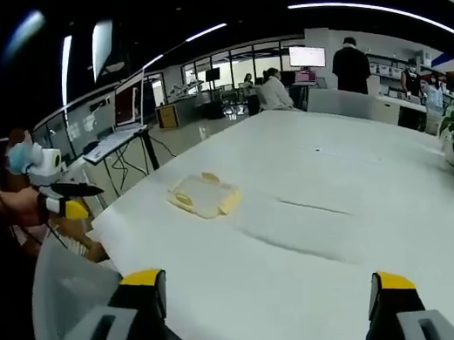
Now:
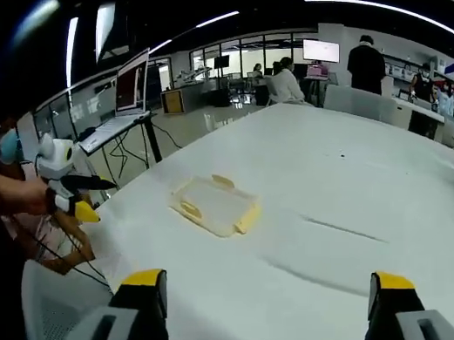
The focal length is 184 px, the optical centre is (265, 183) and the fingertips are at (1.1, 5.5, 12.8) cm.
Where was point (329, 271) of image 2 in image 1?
[303, 240]
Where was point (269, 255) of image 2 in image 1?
[249, 230]
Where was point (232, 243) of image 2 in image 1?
[216, 223]
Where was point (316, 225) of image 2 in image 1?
[290, 205]
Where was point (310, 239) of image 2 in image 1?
[285, 216]
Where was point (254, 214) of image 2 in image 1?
[235, 199]
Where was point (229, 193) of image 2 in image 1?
[216, 186]
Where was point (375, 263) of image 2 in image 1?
[348, 234]
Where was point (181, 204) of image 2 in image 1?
[176, 196]
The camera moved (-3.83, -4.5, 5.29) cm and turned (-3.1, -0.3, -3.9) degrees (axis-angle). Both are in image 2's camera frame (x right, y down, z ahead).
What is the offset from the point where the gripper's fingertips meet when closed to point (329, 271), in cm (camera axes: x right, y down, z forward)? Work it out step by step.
Match in image 1: (303, 240)
Lens distortion: too large to triangulate
Depth by eye ~ 23.0 cm
Right of the camera ~ 9.2 cm
Down from the camera ~ 12.6 cm
From the fingertips = (right, down, depth) - fingertips = (9.2, 12.6, 23.0) - (1.1, 5.5, 12.8) = (8.1, 7.1, 10.2) cm
Between the fingers? no
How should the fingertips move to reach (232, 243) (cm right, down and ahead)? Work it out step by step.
Match in image 1: (216, 223)
Lens distortion: small
Corrected for the turn = (216, 223) rotated by (3.1, 0.3, 3.9) degrees = (215, 209)
Parallax in y = 209 - 243 = -34 px
Pixels from centre = 209 - 183 = 26 px
Depth = (focal length * move down - pixels from centre * move ahead) / parallax = (184 * (-4.5) - 26 * 5.29) / (-34) = (-828 - 137.54) / (-34) = -965.54 / (-34) = 28.4 cm
Right of the camera ~ -5.5 cm
Down from the camera ~ 9.8 cm
From the fingertips = (right, down, depth) - fingertips = (-5.5, 9.8, 28.4) - (1.1, 5.5, 12.8) = (-6.6, 4.3, 15.6) cm
Between the fingers? no
